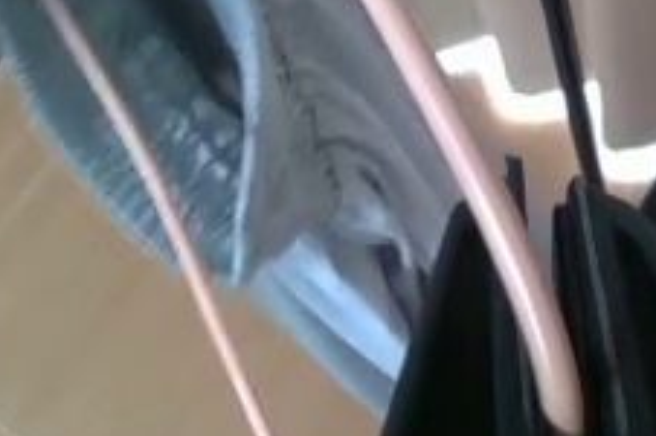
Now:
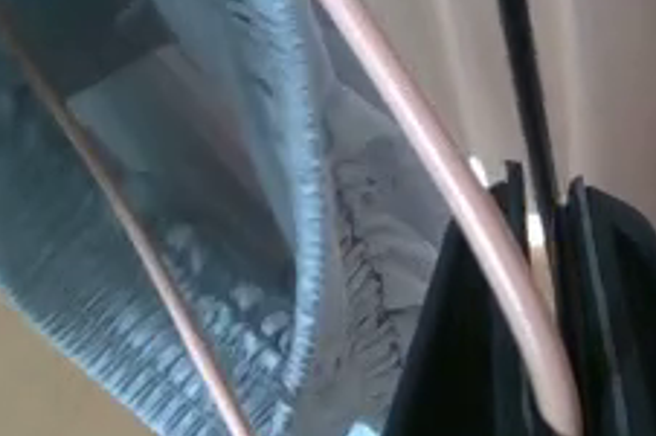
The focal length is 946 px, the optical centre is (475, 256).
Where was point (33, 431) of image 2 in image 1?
[63, 343]
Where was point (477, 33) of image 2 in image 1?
out of view
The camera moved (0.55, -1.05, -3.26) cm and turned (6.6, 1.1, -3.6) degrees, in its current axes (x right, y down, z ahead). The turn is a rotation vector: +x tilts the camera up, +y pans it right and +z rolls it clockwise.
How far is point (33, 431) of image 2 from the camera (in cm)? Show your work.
In image 1: (63, 343)
Lens distortion: small
With the camera's turn undone = (63, 343) rotated by (-6.6, -1.1, 3.6) degrees = (26, 428)
Shift in x = 26 - 33 = -7 px, too small to triangulate
Depth by eye: about 133.6 cm
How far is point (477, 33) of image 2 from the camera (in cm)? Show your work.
In image 1: out of view, so can't triangulate
Depth by eye: about 95.6 cm
